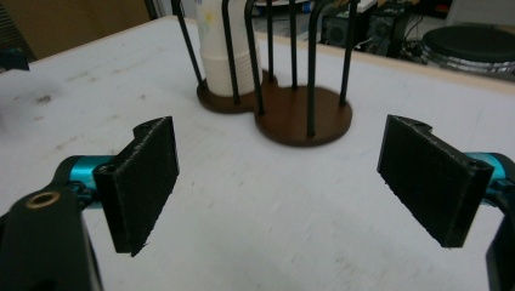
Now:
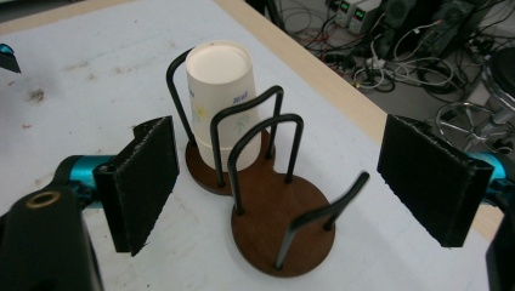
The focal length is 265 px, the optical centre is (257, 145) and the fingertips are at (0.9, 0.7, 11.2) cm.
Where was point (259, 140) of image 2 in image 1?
[260, 74]
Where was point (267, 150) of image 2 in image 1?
[269, 78]
